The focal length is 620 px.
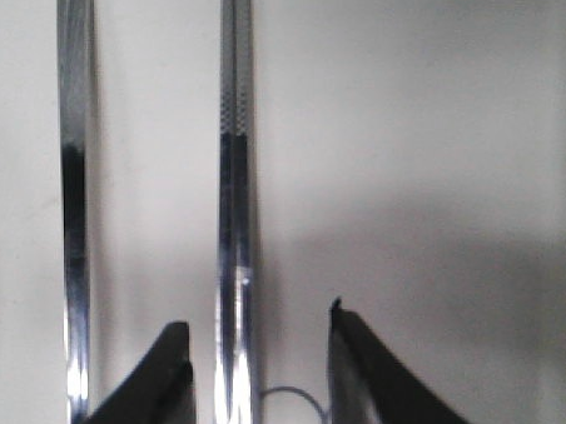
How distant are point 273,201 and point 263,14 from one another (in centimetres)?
5.1

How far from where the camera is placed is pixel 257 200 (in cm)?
16.7

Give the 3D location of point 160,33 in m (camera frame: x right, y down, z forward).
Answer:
(-0.033, -0.049, 0.167)

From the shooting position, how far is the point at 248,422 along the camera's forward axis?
168 millimetres

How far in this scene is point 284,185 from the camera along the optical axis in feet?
0.544

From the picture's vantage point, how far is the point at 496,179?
0.161 meters

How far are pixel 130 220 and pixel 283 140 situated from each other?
0.157ft

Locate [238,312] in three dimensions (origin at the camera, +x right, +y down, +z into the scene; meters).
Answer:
(-0.012, 0.027, 0.167)

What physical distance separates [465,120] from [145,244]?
9.1cm

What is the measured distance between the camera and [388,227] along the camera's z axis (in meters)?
0.164

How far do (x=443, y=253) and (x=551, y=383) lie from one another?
4.1 centimetres

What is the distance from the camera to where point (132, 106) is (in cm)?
16.8

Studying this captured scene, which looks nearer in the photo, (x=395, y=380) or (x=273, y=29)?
(x=395, y=380)

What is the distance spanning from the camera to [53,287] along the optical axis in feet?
0.563

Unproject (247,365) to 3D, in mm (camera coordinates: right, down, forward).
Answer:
(-10, 42, 168)

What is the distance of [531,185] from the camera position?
16.0 cm

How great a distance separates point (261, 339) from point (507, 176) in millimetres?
77

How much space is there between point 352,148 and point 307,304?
0.043 metres

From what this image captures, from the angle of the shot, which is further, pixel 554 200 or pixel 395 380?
pixel 554 200

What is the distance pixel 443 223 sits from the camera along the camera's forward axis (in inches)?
6.40
